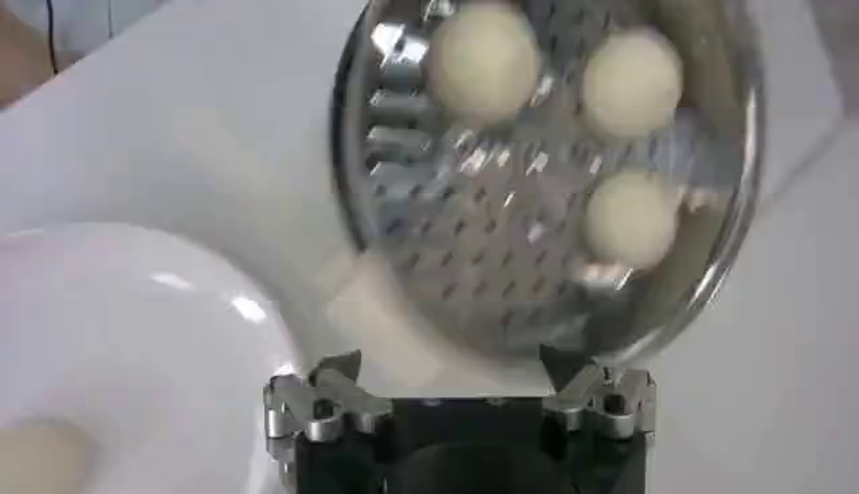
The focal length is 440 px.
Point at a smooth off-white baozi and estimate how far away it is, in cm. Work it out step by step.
Pixel: (485, 50)
Edges: (428, 63), (540, 63)
Size in pixels = 540 − 428 = 112 px
True size ≈ 7.1 cm
Depth = focal length × true size ÷ size in pixels = 440 × 7.1 ÷ 112 = 27.9 cm
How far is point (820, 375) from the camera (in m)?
0.60
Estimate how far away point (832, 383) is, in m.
0.61
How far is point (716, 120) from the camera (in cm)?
32.7
